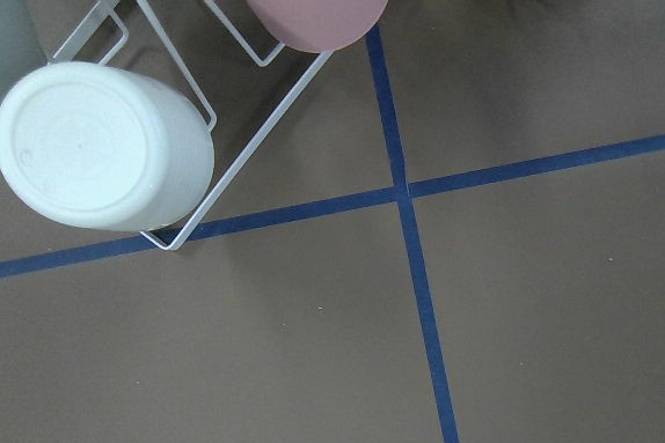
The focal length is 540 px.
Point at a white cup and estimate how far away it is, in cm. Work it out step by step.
Pixel: (107, 149)
Endpoints: (98, 228), (113, 68)
Apparent size = sqrt((113 - 98)^2 + (228 - 68)^2) = 161 px
Actual size: about 5.6 cm
Distance from the camera = focal length * actual size / apparent size = 540 * 5.6 / 161 = 18.8 cm
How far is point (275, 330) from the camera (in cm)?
34.8
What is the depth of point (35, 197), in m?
0.186
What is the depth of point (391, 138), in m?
0.347
